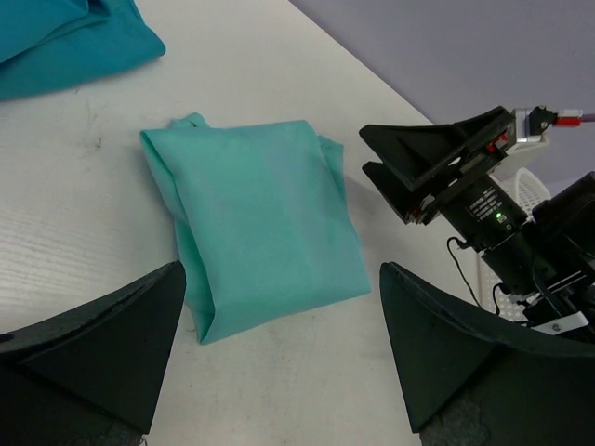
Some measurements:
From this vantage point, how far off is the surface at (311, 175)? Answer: 0.413 meters
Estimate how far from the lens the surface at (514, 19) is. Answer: 0.458 meters
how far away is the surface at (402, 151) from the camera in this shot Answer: 0.331 meters
